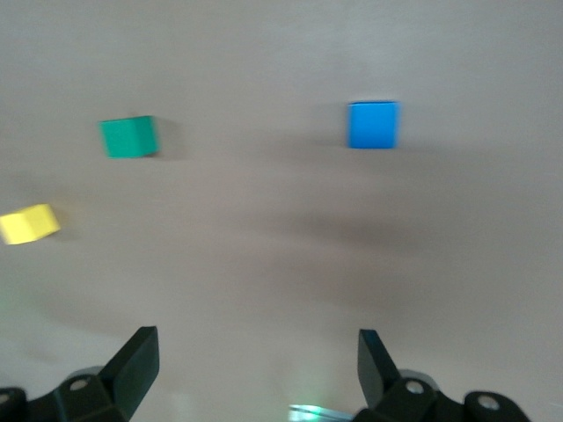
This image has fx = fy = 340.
**To drag the green cube seen at (129, 138) away from the blue block seen at (374, 119), should I pull it rightward in the picture?**
No.

**Tap the blue block seen at (374, 119) on its right side, camera view. Does the blue block seen at (374, 119) end up farther or closer, relative to the green cube seen at (129, 138)?**
Closer.

